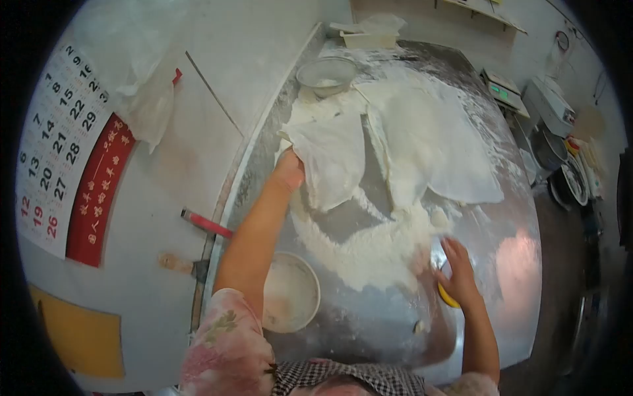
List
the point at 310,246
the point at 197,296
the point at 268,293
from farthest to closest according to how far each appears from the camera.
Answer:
the point at 310,246 > the point at 268,293 > the point at 197,296

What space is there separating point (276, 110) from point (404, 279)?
2.125ft

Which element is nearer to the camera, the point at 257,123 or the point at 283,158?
the point at 283,158

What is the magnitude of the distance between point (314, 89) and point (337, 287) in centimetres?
75.3

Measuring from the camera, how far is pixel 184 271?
1.103 feet

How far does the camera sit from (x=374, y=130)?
66.0 cm

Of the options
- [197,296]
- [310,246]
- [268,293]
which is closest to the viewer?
[197,296]

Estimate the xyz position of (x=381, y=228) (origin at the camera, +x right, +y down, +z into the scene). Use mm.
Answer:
(151, 76, 515)

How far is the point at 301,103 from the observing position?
2.514 feet

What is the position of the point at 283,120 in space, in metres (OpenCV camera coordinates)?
(-0.151, -0.293, 0.704)

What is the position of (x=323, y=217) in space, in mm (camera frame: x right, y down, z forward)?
(-2, 51, 565)

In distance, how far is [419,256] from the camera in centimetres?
46.2

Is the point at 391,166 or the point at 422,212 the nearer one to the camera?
the point at 422,212

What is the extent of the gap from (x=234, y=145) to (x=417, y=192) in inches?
20.33

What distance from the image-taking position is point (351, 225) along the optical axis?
21.25 inches

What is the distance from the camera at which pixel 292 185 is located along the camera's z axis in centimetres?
40.6

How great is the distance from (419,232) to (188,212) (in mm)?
528

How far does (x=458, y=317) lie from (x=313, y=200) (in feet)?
1.61

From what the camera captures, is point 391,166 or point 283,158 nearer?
point 283,158

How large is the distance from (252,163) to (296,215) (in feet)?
0.65

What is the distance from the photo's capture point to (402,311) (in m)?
0.42

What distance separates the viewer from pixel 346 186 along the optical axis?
49.1 cm

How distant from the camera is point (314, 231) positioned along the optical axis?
558 millimetres
